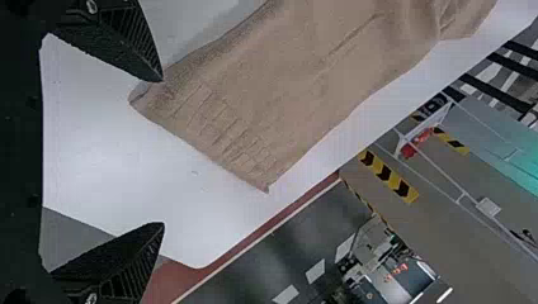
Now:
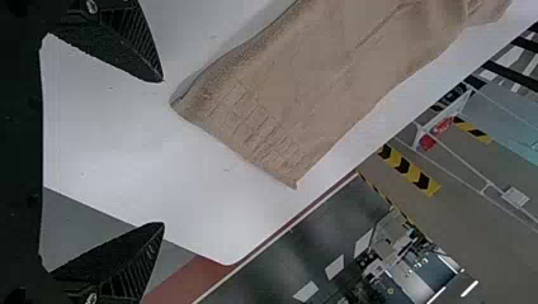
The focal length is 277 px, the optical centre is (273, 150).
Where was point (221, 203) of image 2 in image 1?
[188, 205]
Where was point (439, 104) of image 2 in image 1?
[421, 114]
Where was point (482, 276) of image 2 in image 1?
[455, 282]
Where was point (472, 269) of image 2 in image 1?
[447, 275]
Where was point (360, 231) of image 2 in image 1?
[342, 236]
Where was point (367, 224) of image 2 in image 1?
[349, 230]
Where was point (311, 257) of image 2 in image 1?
[292, 261]
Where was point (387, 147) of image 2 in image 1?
[370, 154]
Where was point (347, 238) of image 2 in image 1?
[328, 243]
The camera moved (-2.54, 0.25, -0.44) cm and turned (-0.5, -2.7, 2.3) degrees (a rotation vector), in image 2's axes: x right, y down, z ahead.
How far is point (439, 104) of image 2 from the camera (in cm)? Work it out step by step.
Same point in image 1: (421, 114)
Lens distortion: small
Without the rotation = (421, 114) rotated by (0.5, 2.7, -2.3) degrees = (437, 104)
Disparity in x = 437 − 439 = -2 px, too small to triangulate
Estimated depth ≈ 243.5 cm
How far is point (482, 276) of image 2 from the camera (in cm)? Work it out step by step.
Same point in image 1: (455, 282)
Lens distortion: small
Without the rotation = (455, 282) rotated by (0.5, 2.7, -2.3) degrees = (479, 276)
Disparity in x = 479 − 482 = -3 px, too small to triangulate
Estimated depth ≈ 223.0 cm
